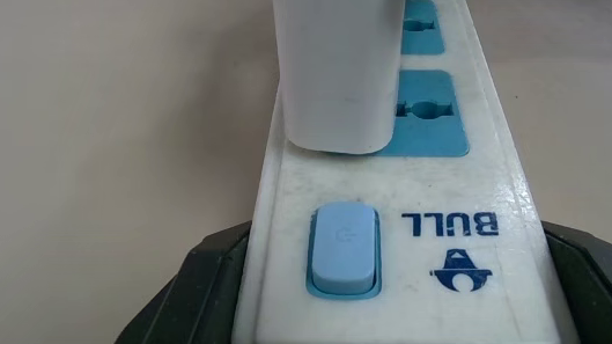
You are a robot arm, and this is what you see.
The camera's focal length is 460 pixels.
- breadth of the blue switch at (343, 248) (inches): 0.5
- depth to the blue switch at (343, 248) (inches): 3.3
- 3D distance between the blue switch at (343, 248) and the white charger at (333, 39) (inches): 1.5
